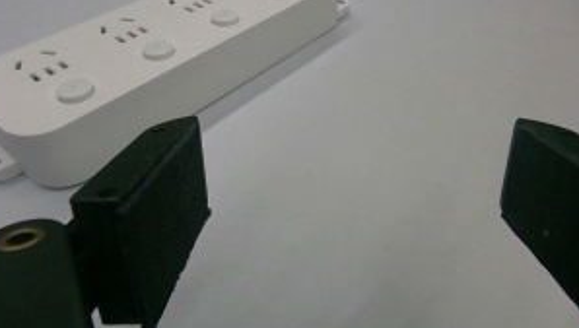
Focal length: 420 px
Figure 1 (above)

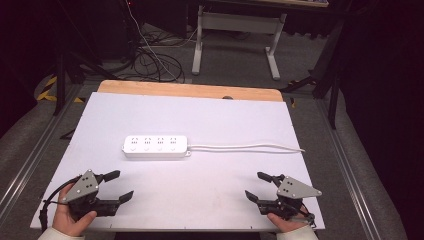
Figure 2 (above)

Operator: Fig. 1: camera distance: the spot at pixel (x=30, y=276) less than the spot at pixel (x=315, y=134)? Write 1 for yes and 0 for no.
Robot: 1
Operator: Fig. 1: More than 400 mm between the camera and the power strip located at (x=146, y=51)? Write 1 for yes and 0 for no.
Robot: 0
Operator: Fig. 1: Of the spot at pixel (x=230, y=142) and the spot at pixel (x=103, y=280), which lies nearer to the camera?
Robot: the spot at pixel (x=103, y=280)
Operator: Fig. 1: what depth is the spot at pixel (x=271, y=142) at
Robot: 208 mm
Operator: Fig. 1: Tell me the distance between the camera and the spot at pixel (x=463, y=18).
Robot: 292 mm
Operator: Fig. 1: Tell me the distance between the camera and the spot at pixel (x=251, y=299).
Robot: 152 mm
